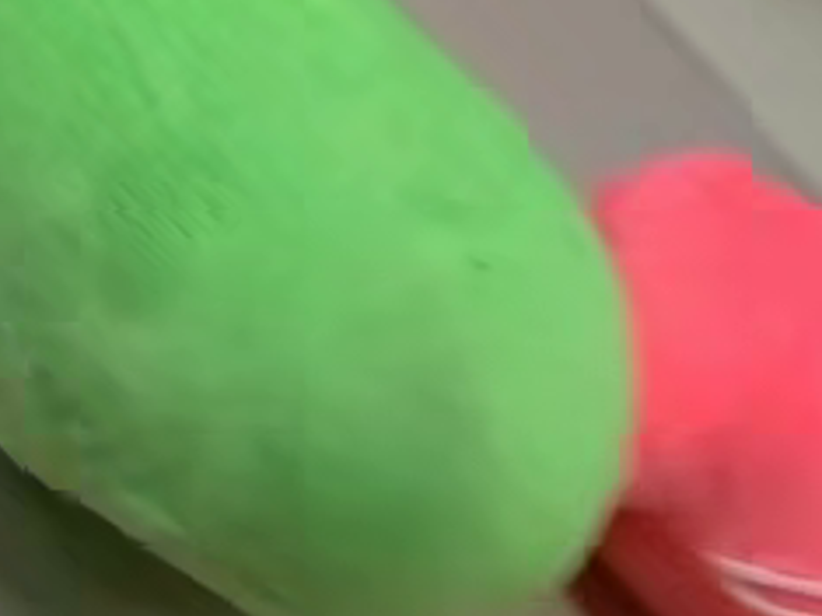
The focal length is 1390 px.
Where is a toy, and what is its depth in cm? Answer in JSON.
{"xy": [292, 313], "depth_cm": 13.0}
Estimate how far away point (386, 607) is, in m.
0.14
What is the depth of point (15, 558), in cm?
14.2
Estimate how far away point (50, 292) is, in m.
0.13
